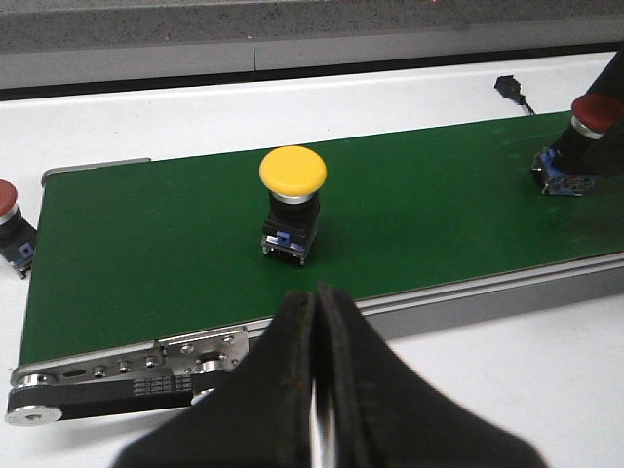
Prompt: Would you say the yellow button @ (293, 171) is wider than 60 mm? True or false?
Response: False.

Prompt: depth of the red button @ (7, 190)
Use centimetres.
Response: The red button @ (7, 190) sits about 33.9 cm away.

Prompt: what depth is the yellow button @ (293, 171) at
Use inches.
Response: Roughly 10.2 in from the viewpoint.

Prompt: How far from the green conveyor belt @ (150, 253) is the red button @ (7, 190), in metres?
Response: 0.117 m

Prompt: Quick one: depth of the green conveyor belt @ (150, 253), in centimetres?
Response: Roughly 31.8 cm from the viewpoint.

